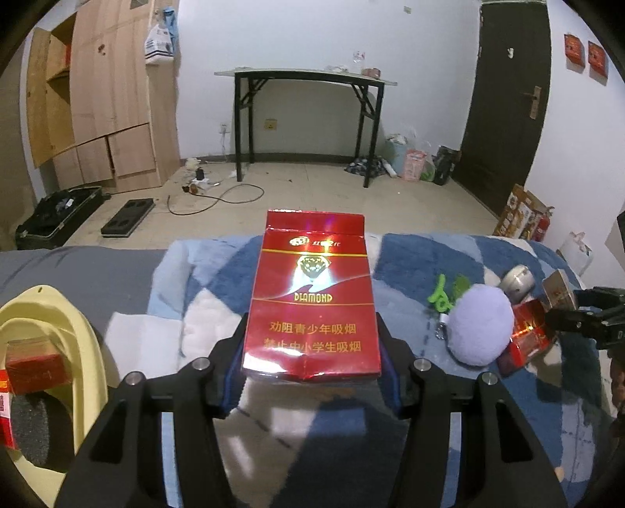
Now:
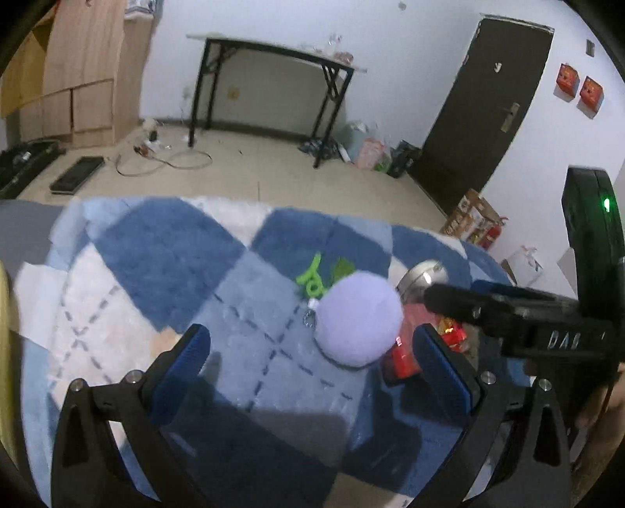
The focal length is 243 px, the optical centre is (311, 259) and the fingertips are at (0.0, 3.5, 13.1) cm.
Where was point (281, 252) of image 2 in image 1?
[402, 277]
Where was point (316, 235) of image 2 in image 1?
[424, 257]
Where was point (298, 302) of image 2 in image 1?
[427, 319]
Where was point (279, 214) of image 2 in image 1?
[390, 242]
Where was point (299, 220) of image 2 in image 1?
[407, 245]
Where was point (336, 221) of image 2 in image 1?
[433, 241]
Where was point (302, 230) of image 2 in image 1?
[412, 253]
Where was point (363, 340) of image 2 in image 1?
[490, 343]
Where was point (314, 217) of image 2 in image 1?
[416, 240]
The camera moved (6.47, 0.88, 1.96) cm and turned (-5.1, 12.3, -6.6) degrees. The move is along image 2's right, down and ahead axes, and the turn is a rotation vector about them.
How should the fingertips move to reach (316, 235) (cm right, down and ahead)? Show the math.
In image 1: (424, 257)
Lens distortion: too large to triangulate
Depth ≈ 24.4 cm
Right of the camera = (x − centre x) × depth / focal length = (316 − 311) × 24.4 / 243 = 0.5 cm
Down from the camera = (y − centre y) × depth / focal length = (235 − 259) × 24.4 / 243 = -2.4 cm
Offset = (right, down, depth) − fingertips = (0.5, -2.4, 24.4) − (0.0, 3.5, 13.1) = (0.5, -5.9, 11.3) cm
Would closing now pinch that exact spot? no
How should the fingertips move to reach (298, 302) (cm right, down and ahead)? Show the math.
In image 1: (427, 319)
Lens distortion: too large to triangulate
Depth ≈ 19.7 cm
Right of the camera = (x − centre x) × depth / focal length = (298 − 311) × 19.7 / 243 = -1.1 cm
Down from the camera = (y − centre y) × depth / focal length = (302 − 259) × 19.7 / 243 = 3.5 cm
Offset = (right, down, depth) − fingertips = (-1.1, 3.5, 19.7) − (0.0, 3.5, 13.1) = (-1.1, 0.0, 6.6) cm
Would closing now pinch that exact spot? no
